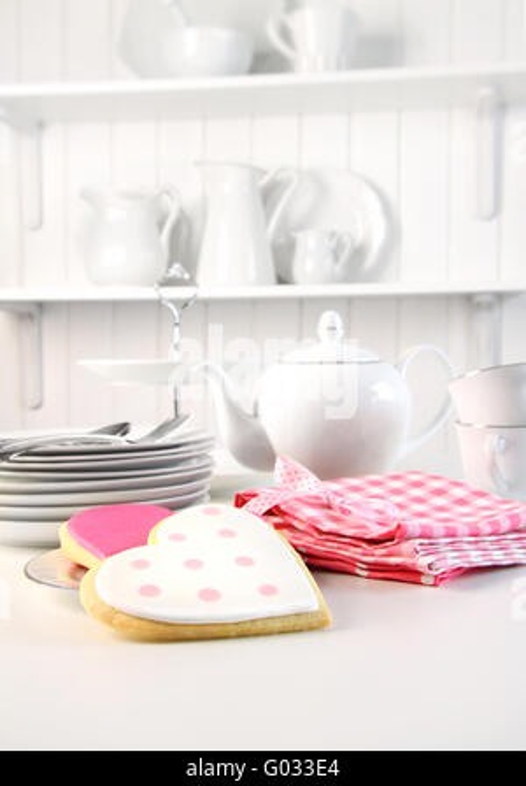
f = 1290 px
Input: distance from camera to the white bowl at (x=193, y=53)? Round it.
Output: The white bowl at (x=193, y=53) sits about 163 centimetres away.
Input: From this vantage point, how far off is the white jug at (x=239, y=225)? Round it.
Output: Depth: 163 centimetres.
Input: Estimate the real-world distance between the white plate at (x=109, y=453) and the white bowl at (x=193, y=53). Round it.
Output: Best guess: 90 centimetres.
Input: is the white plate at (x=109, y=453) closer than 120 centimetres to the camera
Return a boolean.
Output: True
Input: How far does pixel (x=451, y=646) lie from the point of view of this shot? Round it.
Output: I'd estimate 70 centimetres.
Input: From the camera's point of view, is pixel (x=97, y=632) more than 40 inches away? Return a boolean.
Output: False
